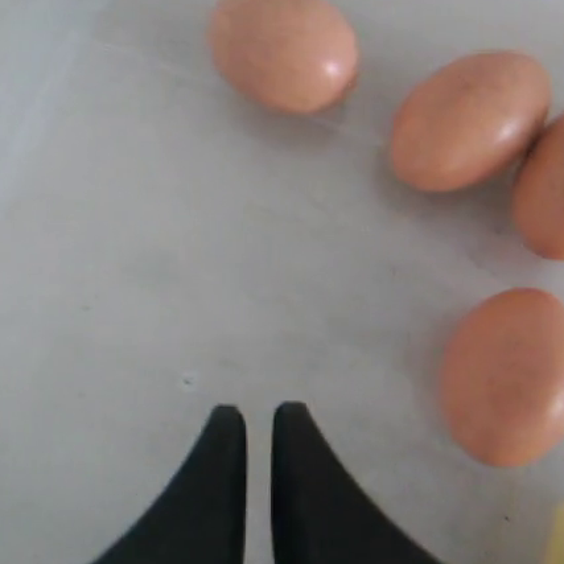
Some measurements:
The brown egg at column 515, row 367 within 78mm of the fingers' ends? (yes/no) No.
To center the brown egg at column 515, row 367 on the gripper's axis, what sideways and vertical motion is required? 76mm to the right and 20mm down.
